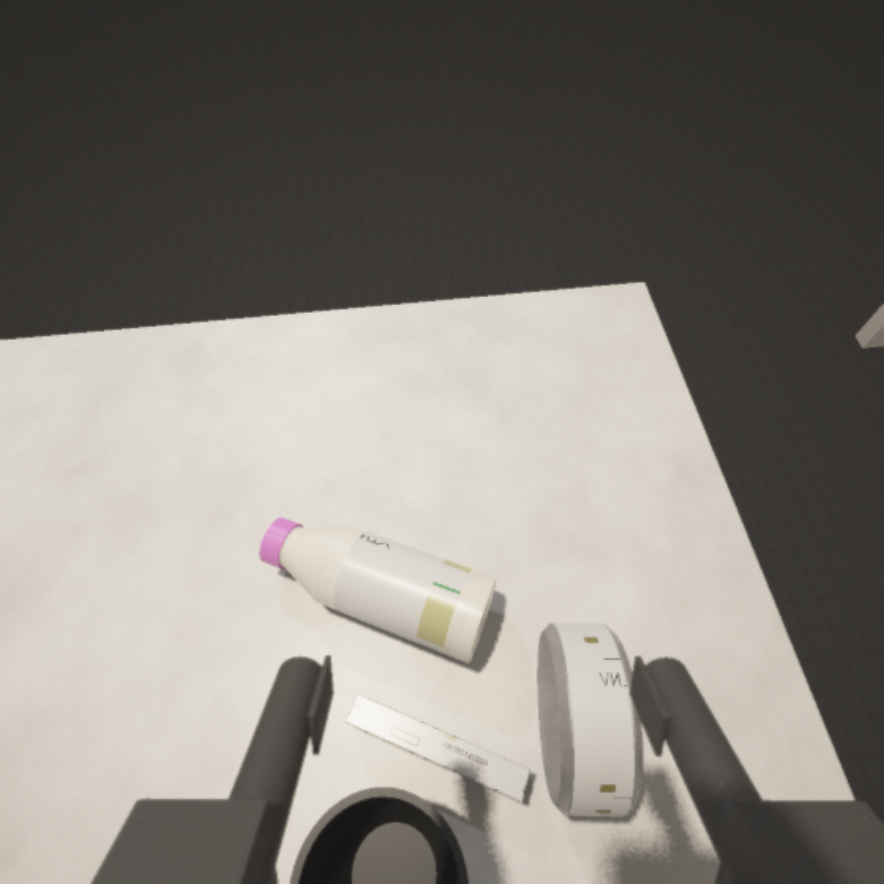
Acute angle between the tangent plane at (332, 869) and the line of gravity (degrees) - 15°
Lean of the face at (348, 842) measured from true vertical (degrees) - 17°
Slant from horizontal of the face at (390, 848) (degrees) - 0°
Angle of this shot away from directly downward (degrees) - 32°
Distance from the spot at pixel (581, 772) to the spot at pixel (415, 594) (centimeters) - 12 cm
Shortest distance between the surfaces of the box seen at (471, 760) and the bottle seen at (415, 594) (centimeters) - 4 cm
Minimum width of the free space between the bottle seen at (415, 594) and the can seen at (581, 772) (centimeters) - 3 cm
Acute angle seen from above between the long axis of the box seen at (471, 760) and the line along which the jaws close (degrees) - 21°
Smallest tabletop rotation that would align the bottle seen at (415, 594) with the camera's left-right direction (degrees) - 21°
